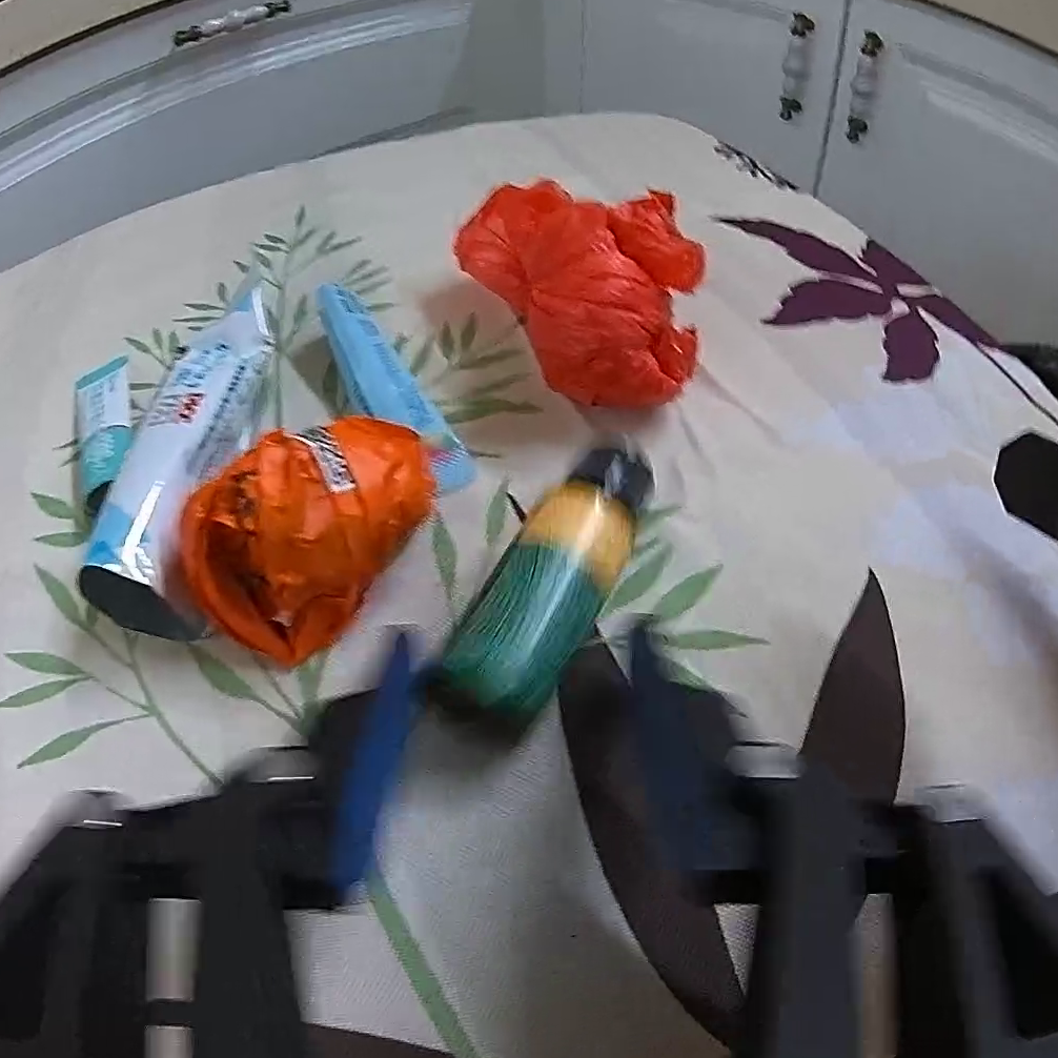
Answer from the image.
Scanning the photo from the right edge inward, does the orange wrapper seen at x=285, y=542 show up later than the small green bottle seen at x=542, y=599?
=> Yes
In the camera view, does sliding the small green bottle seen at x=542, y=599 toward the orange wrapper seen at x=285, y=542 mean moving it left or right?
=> Left
